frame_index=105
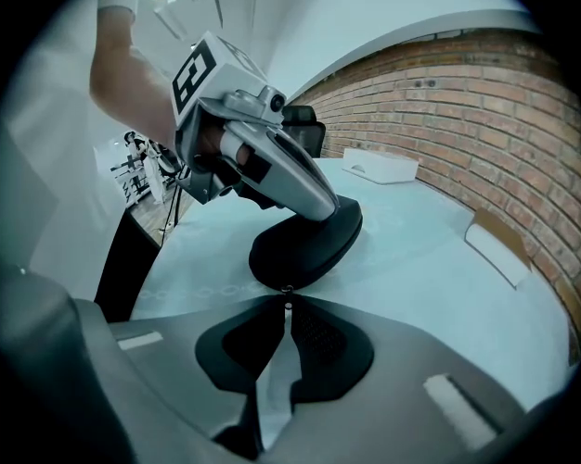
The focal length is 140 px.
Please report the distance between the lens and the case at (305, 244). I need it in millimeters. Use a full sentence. The camera depth at the case at (305, 244) is 120 millimeters.
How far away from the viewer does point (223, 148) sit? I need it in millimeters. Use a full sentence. Point (223, 148) appears at a camera distance of 94 millimeters.
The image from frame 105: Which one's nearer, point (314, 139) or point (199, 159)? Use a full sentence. Between point (314, 139) and point (199, 159), the lens is nearest to point (199, 159).
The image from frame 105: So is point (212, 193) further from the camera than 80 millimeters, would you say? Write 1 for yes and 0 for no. 1
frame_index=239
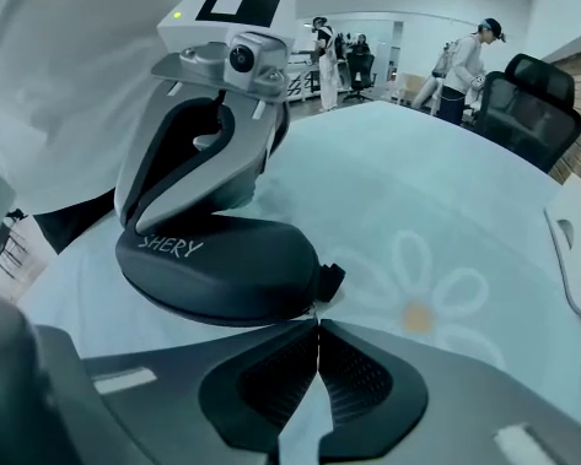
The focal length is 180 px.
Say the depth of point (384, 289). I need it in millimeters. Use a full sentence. Point (384, 289) lies at roughly 126 millimeters from the camera.
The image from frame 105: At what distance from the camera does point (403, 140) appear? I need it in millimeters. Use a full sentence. Point (403, 140) sits 486 millimeters from the camera.
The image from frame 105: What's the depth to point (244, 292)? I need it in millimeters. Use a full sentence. Looking through the camera, point (244, 292) is about 127 millimeters away.
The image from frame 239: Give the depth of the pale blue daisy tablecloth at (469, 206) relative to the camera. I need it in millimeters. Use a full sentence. The depth of the pale blue daisy tablecloth at (469, 206) is 163 millimeters.
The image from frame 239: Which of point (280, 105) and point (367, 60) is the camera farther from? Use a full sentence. Comparing point (280, 105) with point (367, 60), the object at greater depth is point (367, 60).
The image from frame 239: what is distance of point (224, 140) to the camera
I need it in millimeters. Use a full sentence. Point (224, 140) has a depth from the camera of 102 millimeters.
